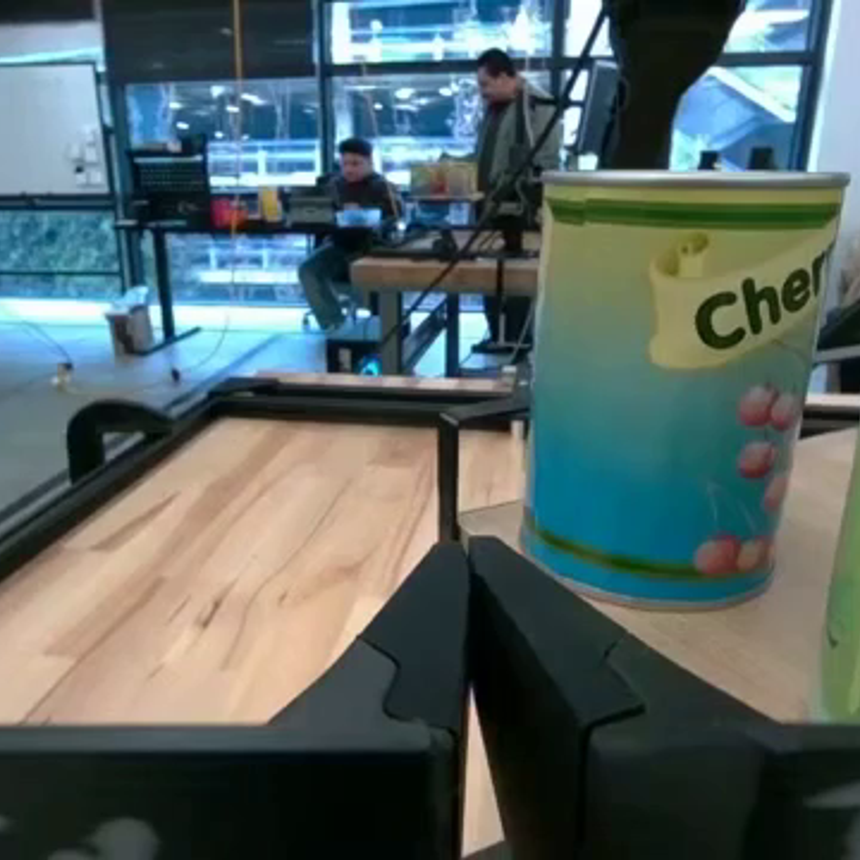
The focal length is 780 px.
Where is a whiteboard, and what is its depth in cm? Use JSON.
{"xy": [17, 108], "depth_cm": 489.8}
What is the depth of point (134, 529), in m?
0.57
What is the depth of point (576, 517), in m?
0.19
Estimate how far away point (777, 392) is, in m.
0.17
